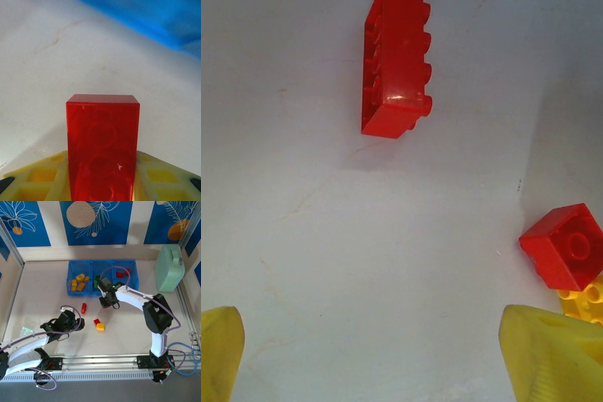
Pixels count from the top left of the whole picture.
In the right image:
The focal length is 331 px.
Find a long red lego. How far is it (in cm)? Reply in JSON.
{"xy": [396, 71], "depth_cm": 13.6}
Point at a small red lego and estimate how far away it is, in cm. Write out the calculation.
Pixel: (568, 245)
Edges: (536, 270), (600, 229)
Span in pixels = √((600 - 536)² + (270 - 229)²) = 76 px
Real span ≈ 3.6 cm
Depth = focal length · real span / span in pixels = 331 · 3.6 / 76 = 15.7 cm
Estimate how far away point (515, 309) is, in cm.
8.6
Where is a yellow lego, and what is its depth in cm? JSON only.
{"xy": [599, 302], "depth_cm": 15.2}
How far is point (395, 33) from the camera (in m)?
0.140
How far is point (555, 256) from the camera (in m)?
0.153
